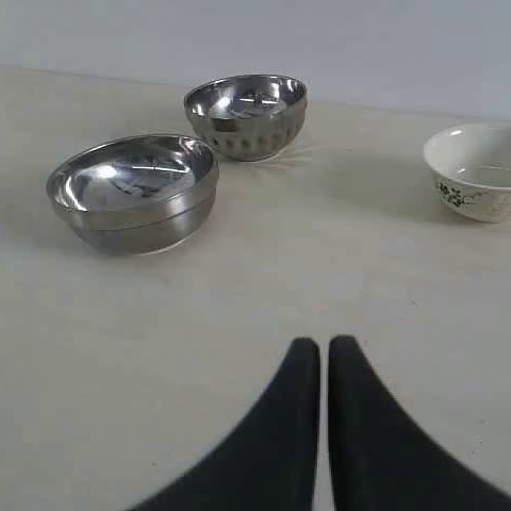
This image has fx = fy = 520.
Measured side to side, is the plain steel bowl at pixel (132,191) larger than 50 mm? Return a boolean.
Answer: true
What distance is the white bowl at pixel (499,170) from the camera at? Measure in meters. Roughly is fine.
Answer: 0.51 m
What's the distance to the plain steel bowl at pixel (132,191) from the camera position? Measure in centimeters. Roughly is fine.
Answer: 48 cm
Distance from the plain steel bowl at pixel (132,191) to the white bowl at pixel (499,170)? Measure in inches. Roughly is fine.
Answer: 14 in
